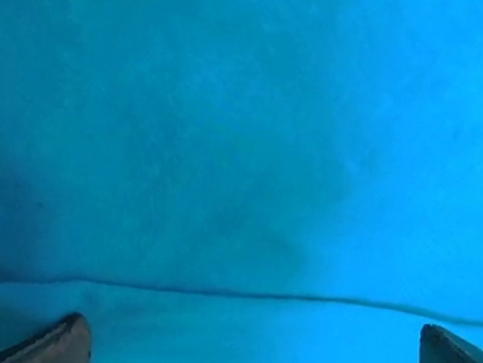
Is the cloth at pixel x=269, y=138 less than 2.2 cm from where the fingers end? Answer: No
